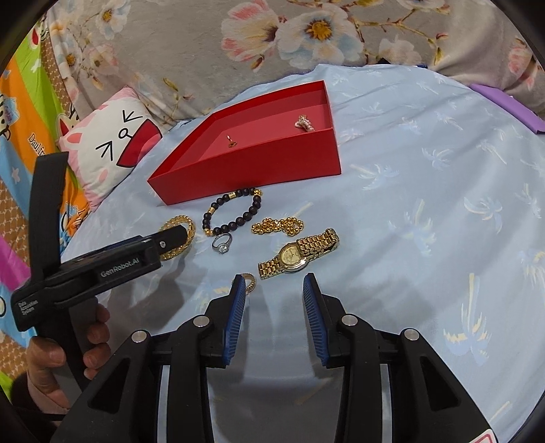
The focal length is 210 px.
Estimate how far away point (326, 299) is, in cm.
9.5
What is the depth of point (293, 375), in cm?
9.7
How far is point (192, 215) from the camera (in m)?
0.235
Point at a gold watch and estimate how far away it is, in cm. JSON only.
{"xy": [296, 254], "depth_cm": 14.7}
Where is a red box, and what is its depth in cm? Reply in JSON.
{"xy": [273, 151], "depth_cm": 18.6}
